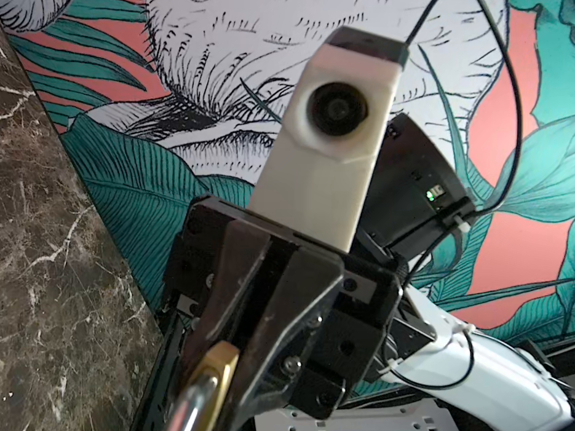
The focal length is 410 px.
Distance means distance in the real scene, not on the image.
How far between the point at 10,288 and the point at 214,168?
38.0cm

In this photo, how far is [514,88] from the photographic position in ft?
2.15

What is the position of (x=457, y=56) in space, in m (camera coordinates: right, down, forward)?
(0.211, -0.197, 0.652)

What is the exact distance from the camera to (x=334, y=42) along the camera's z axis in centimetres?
16.9

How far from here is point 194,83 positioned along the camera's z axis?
0.63 m

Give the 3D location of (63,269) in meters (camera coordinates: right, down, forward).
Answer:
(-0.268, 0.060, 0.447)

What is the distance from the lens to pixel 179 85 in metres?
0.63

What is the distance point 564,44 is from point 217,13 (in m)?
0.44

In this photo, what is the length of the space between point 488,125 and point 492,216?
12.7 cm

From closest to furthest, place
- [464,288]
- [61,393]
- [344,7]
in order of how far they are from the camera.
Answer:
[61,393]
[344,7]
[464,288]

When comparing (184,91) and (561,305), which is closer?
(184,91)

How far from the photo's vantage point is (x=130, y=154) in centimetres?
65.2

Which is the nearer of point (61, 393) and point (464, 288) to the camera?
point (61, 393)

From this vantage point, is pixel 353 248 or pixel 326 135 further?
pixel 353 248

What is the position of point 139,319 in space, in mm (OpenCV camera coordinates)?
(-223, 147, 588)

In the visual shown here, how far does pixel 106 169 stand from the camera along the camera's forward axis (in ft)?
2.15

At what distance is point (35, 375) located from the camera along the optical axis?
34.3 cm

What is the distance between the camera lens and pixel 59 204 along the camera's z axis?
49.0 cm

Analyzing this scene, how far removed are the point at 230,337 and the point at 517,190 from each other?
0.66 m

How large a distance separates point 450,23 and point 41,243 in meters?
0.59

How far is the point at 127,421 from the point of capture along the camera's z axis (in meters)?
0.47

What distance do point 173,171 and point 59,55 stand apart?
255 millimetres

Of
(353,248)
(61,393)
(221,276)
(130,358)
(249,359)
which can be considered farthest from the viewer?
(130,358)
